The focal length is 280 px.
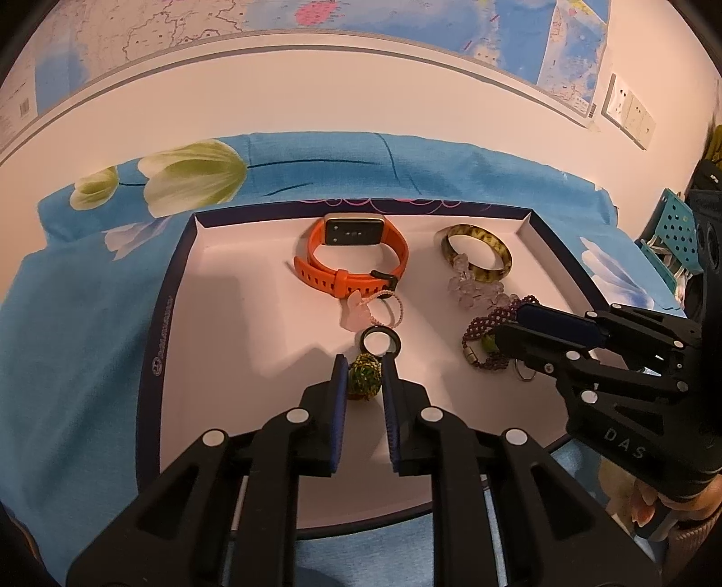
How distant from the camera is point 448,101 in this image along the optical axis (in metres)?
0.25

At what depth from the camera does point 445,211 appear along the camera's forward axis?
0.21 metres

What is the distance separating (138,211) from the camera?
0.717 feet

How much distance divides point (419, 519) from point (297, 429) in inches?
3.05

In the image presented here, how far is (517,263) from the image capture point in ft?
0.71

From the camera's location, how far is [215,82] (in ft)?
0.59

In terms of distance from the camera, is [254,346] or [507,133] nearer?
[254,346]

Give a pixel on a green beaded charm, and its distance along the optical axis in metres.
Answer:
(364, 378), 0.123 metres

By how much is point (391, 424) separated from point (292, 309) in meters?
0.10

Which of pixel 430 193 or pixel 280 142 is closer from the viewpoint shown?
pixel 280 142

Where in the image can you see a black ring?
[380, 341]

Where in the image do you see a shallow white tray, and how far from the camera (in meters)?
[235,289], 0.158 meters

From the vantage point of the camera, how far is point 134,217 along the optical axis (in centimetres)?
21.8

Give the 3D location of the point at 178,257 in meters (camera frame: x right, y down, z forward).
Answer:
(-0.111, -0.021, 0.140)

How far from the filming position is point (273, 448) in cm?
6.4

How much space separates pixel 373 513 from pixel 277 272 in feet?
0.48

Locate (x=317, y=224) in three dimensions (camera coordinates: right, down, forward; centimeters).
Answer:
(-3.0, -4.5, 17.9)

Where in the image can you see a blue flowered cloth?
(81, 343)

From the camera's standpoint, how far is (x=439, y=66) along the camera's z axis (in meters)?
0.21

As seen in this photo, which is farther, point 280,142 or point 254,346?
point 280,142

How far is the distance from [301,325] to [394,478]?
93 millimetres
